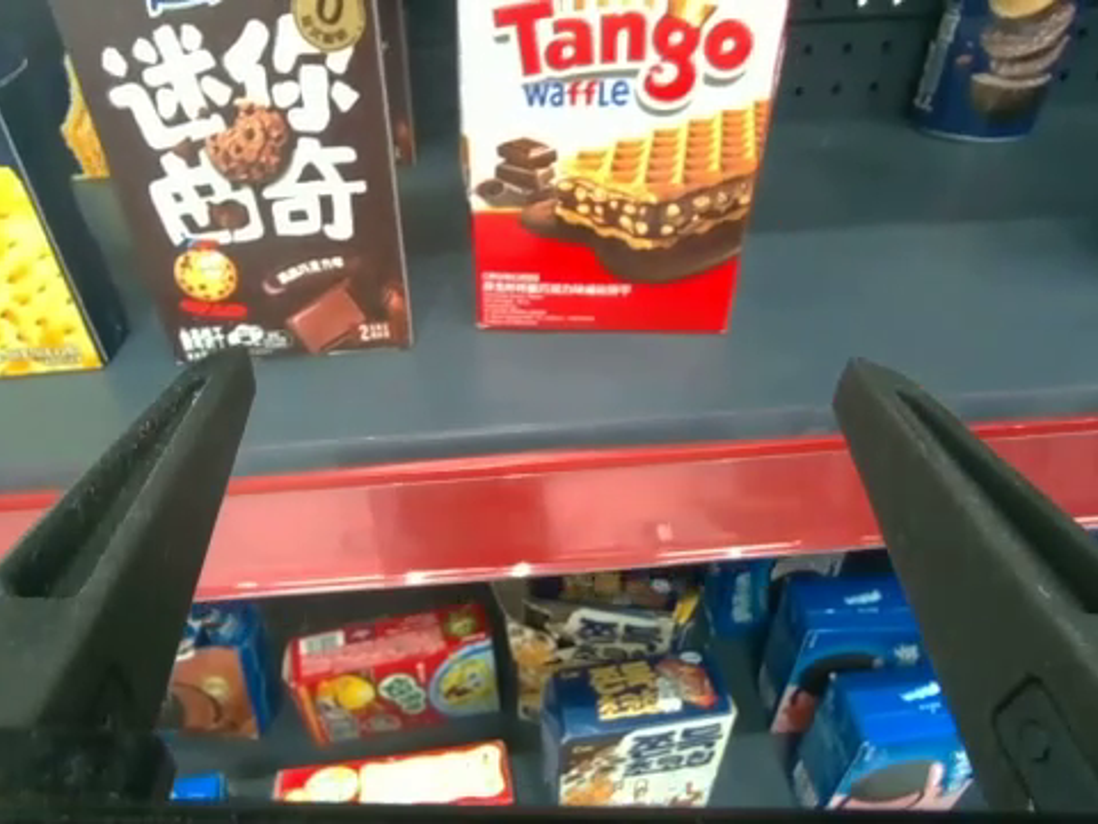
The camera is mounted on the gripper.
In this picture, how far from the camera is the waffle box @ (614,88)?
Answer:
23.6 centimetres or so.
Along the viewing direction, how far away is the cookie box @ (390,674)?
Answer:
58.1 centimetres from the camera.
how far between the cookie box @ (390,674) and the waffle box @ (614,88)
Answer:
Somewhere around 47.1 centimetres.
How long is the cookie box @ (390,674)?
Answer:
It's about 15.8 centimetres long.
